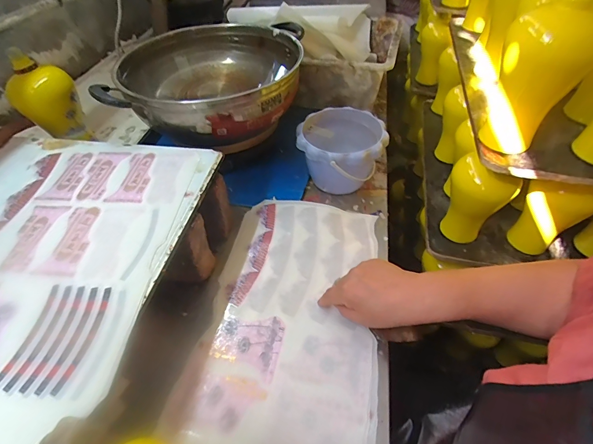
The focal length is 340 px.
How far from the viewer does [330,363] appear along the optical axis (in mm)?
443

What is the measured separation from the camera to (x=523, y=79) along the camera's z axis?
0.41 meters

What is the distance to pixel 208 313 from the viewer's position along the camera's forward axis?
50.6 centimetres

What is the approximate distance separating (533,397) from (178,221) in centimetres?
40.5

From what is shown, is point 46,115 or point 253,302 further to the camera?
point 46,115

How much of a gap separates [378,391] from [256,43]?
0.72m

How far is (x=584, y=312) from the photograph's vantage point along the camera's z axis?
0.28 meters

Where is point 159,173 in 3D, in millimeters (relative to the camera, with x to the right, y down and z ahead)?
(-205, -72, 513)

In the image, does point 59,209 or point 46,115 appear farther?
point 46,115

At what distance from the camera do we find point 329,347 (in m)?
0.46

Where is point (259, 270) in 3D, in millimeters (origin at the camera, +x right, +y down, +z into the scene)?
(-59, 78, 550)

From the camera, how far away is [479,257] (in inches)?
25.54

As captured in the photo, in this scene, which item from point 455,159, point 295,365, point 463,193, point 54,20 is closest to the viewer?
point 295,365

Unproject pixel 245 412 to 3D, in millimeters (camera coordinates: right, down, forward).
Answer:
(-60, 225, 404)

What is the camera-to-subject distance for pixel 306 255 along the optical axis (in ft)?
1.84

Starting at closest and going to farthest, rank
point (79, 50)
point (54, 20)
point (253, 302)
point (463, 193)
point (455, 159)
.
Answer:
point (253, 302), point (463, 193), point (455, 159), point (54, 20), point (79, 50)

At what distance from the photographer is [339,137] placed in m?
0.68

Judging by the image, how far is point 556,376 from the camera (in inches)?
9.76

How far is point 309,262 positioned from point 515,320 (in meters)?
0.29

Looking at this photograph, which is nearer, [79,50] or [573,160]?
[573,160]

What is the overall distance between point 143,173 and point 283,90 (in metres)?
0.27

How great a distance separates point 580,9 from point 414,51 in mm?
1420

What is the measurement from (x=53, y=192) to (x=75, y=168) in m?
0.05
